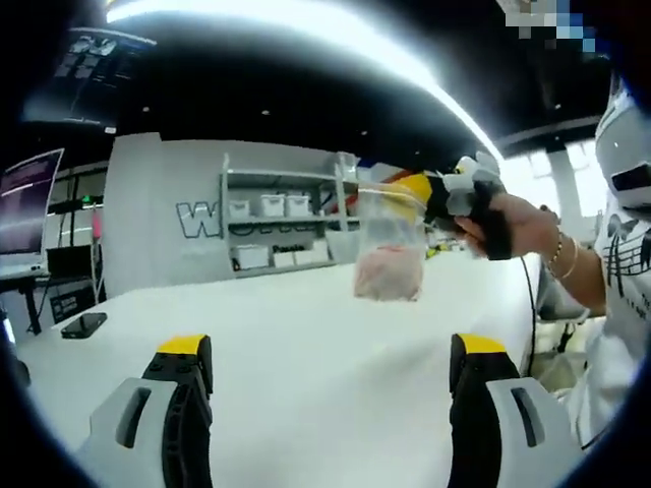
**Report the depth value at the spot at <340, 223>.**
287.7 centimeters.

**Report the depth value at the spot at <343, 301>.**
48.3 centimeters.

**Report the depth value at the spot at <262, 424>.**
11.1 centimeters.

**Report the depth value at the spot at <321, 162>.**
358.9 centimeters.

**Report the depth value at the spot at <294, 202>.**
249.3 centimeters.

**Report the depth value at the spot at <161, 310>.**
41.5 centimeters.

